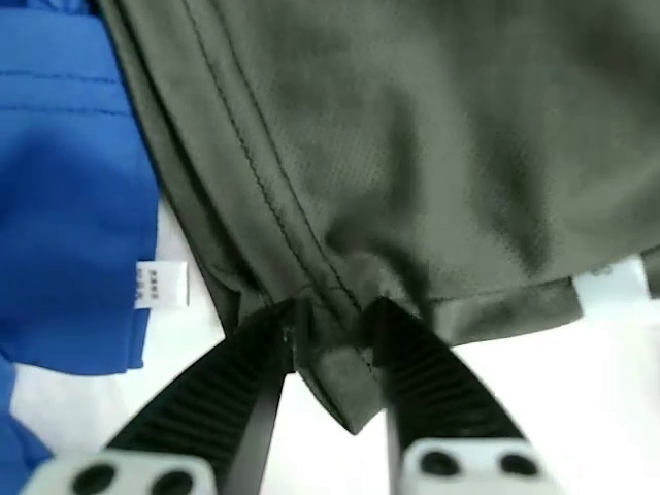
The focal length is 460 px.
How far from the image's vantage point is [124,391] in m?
0.150

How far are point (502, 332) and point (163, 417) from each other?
9.0 centimetres

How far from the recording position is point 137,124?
0.352ft

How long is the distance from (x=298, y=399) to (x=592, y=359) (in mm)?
93

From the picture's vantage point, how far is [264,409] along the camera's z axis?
0.099 m

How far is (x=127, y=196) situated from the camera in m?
0.112

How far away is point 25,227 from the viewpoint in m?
0.110

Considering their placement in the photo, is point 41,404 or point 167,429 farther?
point 41,404

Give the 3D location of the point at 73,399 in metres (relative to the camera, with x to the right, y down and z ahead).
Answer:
(-0.083, 0.050, 0.151)

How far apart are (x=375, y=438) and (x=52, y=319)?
0.341ft

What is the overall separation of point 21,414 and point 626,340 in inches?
7.65

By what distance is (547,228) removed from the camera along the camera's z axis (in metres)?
0.119

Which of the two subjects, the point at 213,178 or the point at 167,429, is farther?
the point at 213,178

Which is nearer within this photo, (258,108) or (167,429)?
(167,429)

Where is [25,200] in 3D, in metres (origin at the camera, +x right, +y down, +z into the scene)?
(-0.069, -0.010, 0.105)

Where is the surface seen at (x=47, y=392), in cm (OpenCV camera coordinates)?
(-9.1, 4.7, 15.0)

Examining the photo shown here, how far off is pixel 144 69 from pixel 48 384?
4.19 inches

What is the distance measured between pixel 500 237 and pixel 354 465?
93 millimetres

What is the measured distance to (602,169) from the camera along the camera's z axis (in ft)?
0.379

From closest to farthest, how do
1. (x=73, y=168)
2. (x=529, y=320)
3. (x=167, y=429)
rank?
(x=167, y=429) → (x=73, y=168) → (x=529, y=320)

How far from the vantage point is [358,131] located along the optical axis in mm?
116

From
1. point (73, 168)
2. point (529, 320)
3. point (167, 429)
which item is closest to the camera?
point (167, 429)

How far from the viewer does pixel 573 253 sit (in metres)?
0.122
